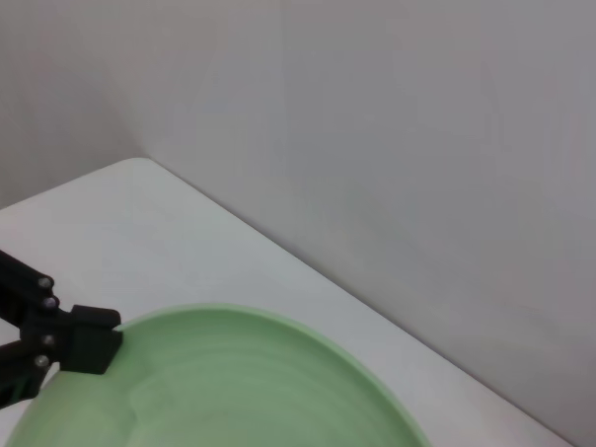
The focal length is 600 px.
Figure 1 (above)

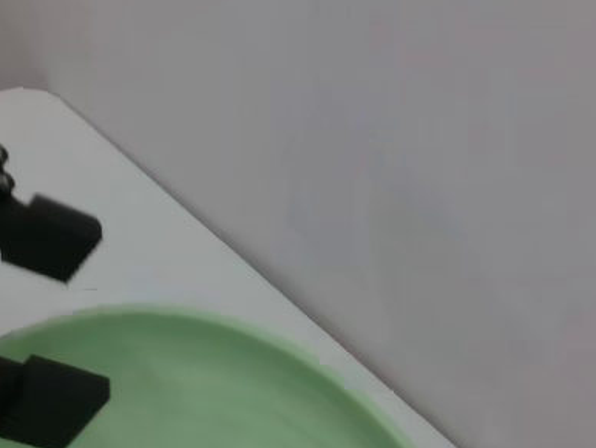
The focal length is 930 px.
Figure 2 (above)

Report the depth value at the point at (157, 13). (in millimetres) 601mm
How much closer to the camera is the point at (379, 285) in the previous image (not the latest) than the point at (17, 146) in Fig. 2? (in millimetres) 146mm
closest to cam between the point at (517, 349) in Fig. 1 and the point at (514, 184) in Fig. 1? the point at (514, 184) in Fig. 1
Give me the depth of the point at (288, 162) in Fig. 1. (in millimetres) 538mm
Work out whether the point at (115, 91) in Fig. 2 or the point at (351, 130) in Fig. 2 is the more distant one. the point at (115, 91) in Fig. 2
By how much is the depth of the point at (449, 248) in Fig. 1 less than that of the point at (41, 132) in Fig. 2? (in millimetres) 254mm
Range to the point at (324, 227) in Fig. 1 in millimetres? 546mm
